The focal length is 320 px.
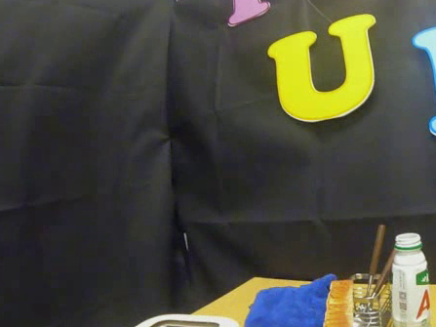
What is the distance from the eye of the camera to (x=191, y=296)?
1115 millimetres

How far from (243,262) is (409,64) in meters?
0.776

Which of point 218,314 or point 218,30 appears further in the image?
point 218,30

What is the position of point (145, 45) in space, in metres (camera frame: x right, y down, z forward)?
(-0.311, -0.506, 1.125)

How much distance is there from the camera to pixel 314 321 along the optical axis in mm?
428

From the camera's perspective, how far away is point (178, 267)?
110.3cm

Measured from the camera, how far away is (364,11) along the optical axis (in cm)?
67.5

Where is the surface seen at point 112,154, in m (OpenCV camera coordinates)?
(-0.346, -0.043, 1.003)

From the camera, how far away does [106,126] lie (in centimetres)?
99.8

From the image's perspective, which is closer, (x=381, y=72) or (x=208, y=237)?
(x=381, y=72)

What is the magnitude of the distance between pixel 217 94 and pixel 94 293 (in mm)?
785

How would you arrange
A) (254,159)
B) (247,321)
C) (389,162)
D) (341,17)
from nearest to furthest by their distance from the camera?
(247,321)
(389,162)
(341,17)
(254,159)

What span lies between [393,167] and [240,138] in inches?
17.90

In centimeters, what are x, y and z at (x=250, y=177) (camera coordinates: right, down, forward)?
(9.1, 4.4, 90.3)

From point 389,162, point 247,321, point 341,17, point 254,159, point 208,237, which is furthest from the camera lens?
point 208,237

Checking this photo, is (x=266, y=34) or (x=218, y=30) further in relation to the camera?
(x=218, y=30)

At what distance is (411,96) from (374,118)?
10.4cm

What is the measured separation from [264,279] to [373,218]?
38.4cm

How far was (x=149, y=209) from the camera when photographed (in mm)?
1071

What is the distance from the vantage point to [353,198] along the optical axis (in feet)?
2.222

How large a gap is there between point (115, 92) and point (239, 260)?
749 mm

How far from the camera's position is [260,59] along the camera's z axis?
90.7 centimetres

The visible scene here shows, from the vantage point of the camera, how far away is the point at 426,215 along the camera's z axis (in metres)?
0.548
